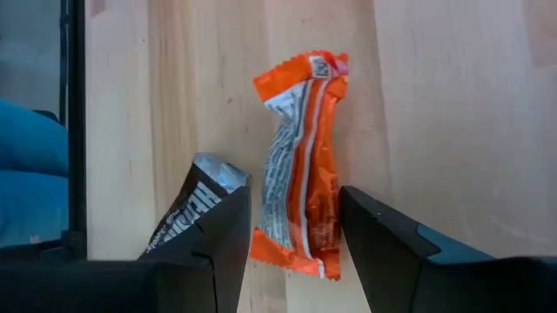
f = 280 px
Tell me the along-axis distance from the gripper's tips to the dark brown bar near <193, 209>. I need it in centimetres. Use a full sentence.
Only counting the approach direction, the dark brown bar near <193, 209> is forward of the fingertip plane by 1.5 cm.
Is the dark brown bar near <193, 209> on the gripper's right or left side? Use a full sentence.
Compared with the jaws, the dark brown bar near <193, 209> is off to the left.
Up-down offset from the TCP line to the dark brown bar near <193, 209>, per the wrist camera (centimetres)? Use a full sentence.
To bring the jaws onto the dark brown bar near <193, 209> vertically in the wrist view, the gripper should travel 1.2 cm down.
Find the distance between the orange-red bar near <300, 204> and the camera. I need it in centimetres. Use a full sentence.
The camera is separated from the orange-red bar near <300, 204> by 9.7 cm.
